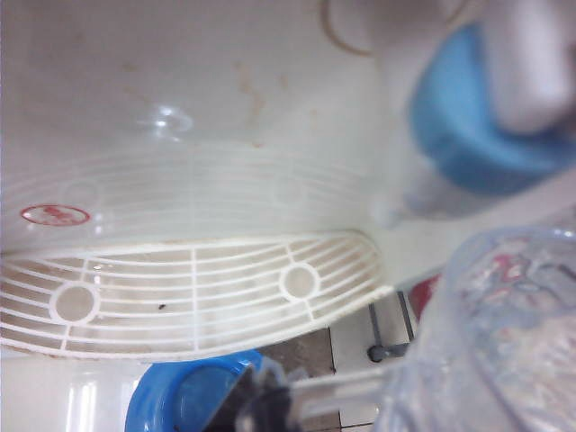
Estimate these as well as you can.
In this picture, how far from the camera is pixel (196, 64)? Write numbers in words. one hundred two millimetres
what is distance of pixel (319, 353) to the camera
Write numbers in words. seven hundred sixty millimetres
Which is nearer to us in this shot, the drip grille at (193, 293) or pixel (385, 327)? the drip grille at (193, 293)
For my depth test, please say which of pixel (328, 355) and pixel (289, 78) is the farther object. pixel (328, 355)
